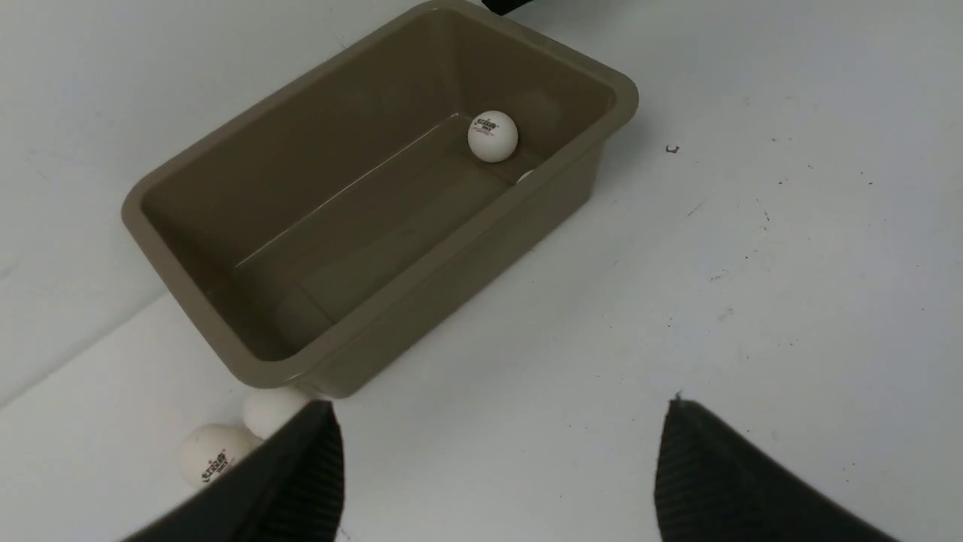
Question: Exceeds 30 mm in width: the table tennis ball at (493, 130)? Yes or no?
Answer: yes

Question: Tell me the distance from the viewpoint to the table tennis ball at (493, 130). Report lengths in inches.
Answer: roughly 21.3 in

